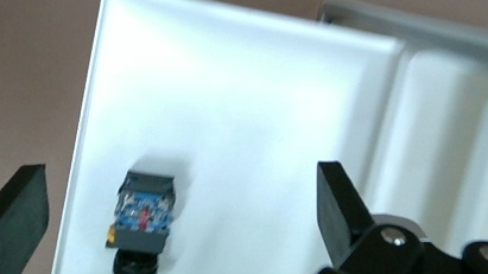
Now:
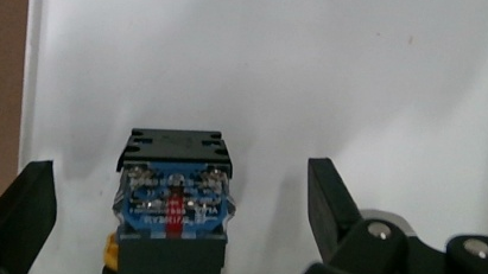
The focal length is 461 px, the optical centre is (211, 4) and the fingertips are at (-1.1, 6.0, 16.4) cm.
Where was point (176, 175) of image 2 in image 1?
[146, 199]
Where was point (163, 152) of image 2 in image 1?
[142, 186]
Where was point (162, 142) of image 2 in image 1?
[142, 181]
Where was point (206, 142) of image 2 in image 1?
[164, 183]
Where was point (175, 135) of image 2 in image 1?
[149, 177]
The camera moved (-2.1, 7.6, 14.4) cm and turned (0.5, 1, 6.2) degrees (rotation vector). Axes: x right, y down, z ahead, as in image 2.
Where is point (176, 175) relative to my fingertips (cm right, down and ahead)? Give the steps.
In image 1: (146, 199)
Lens distortion: small
With the camera's turn undone = (146, 199) rotated by (-0.5, -1, -6.2) degrees = (159, 211)
Shift in y = 211 - 175 = 36 px
Pixels from centre = 211 - 4 = 207 px
Depth = (focal length × move down - pixels from centre × move ahead) / shift = (461 × 7.6 - 207 × 14.4) / 36 = (3503.6 - 2980.8) / 36 = 522.8 / 36 = 14.5 cm
Right of the camera = (x - centre x) × depth / focal length = (176 - 211) × 14.5 / 461 = -1.1 cm
Down from the camera = (y - centre y) × depth / focal length = (175 - 4) × 14.5 / 461 = 5.4 cm
From the fingertips = (right, down, depth) - fingertips = (-1.1, 5.4, 14.5) - (-1.1, 6.0, 16.4) = (0.0, -0.6, -1.9) cm
Between the fingers? yes
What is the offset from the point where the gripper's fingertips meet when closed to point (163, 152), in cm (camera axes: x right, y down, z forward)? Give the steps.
In image 1: (142, 186)
Lens distortion: small
With the camera's turn undone = (142, 186) rotated by (-0.5, -1, -6.2) degrees = (154, 198)
Shift in y = 198 - 152 = 46 px
Pixels from centre = 198 - 4 = 194 px
Depth = (focal length × move down - pixels from centre × move ahead) / shift = (461 × 7.6 - 194 × 14.4) / 46 = (3503.6 - 2793.6) / 46 = 710 / 46 = 15.4 cm
Right of the camera = (x - centre x) × depth / focal length = (163 - 211) × 15.4 / 461 = -1.6 cm
Down from the camera = (y - centre y) × depth / focal length = (152 - 4) × 15.4 / 461 = 4.9 cm
From the fingertips = (right, down, depth) - fingertips = (-1.6, 4.9, 15.4) - (-1.1, 6.0, 16.4) = (-0.5, -1.1, -1.0) cm
Between the fingers? maybe
